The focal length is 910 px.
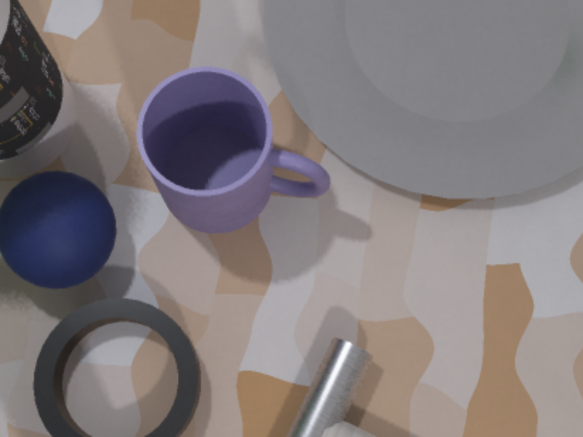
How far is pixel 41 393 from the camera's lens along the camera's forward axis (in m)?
0.540

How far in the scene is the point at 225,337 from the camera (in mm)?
573

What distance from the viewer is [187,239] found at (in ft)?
1.925

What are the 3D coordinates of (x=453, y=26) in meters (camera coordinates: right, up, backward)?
(0.109, 0.129, -0.618)

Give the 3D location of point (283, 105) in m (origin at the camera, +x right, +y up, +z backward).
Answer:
(-0.005, 0.076, -0.608)

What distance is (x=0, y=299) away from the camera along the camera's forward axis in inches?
22.70

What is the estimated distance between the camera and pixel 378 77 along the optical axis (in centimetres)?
60.9

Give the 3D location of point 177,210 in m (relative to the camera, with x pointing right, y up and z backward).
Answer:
(-0.069, 0.005, -0.550)

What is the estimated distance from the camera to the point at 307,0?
2.014 feet

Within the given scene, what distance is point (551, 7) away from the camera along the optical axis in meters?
0.622

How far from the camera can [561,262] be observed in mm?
586

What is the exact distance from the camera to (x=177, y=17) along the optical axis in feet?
2.041
